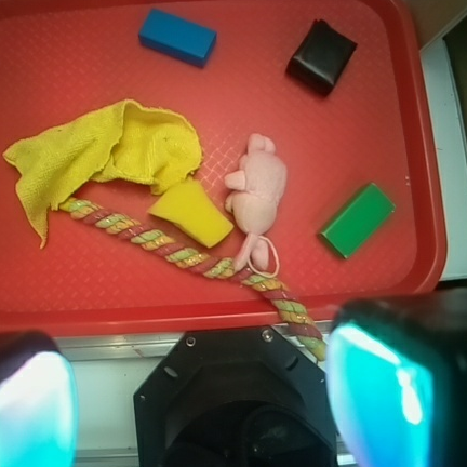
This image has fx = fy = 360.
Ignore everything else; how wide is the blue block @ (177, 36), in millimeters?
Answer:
34mm.
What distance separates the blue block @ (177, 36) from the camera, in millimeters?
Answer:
292mm.
